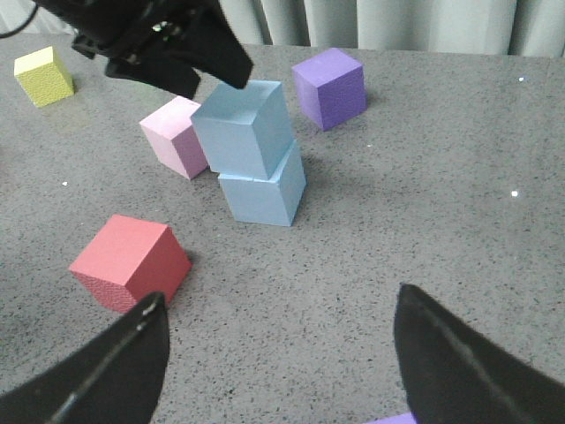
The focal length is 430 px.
how far is the blue block seen at column 242, row 125 in front of gripper along the direction its pointing
I need it in cm. Answer in JSON.
Answer:
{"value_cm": 24.1}
Compute the x-y correction (end-effector frame, no approach) needed to point the gripper at the blue block seen at column 242, row 125. I need it in cm. Answer in JSON. Count right and up as positive.
Answer:
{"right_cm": -3.4, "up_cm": 0.7}
